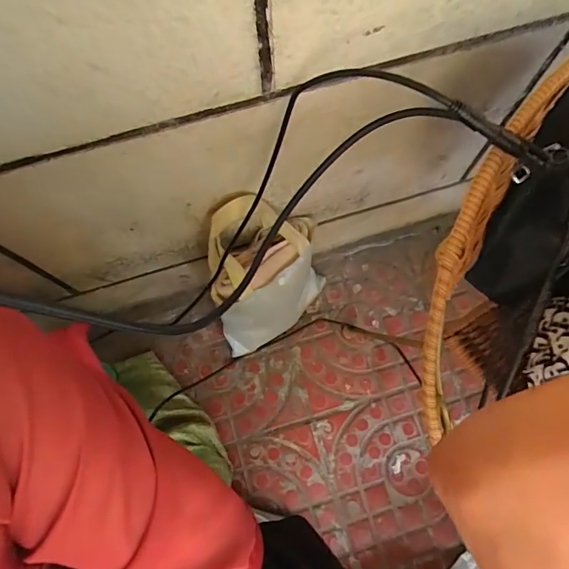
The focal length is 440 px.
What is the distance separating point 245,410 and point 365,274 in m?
0.309

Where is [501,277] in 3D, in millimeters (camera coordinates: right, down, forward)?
(194, -6, 397)

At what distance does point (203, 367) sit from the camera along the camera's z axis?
0.736 meters

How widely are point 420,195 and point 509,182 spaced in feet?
1.134

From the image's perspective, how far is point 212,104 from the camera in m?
0.361

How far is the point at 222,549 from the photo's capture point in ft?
0.832

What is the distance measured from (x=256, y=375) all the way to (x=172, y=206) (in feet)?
1.140

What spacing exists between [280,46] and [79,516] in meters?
0.321

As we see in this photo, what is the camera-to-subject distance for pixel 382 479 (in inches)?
27.62

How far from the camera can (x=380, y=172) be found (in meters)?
0.559

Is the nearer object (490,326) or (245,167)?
(245,167)

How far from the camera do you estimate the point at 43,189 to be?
392 millimetres

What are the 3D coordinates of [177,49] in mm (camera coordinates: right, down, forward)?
(-73, -161, 303)

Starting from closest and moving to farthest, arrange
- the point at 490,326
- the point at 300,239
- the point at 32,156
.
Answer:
the point at 32,156 → the point at 490,326 → the point at 300,239

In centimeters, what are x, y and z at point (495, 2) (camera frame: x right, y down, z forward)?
(16.7, -22.3, 35.0)

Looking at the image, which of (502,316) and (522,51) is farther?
(502,316)

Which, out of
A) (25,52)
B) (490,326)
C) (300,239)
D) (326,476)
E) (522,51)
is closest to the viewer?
(25,52)

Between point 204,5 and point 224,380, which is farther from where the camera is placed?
point 224,380

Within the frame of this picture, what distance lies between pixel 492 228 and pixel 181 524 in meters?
0.317

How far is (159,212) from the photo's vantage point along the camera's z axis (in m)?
0.498

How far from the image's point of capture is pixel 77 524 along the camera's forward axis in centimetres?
20.2

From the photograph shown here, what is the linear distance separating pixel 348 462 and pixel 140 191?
0.521 m

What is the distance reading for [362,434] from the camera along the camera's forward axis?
714 mm
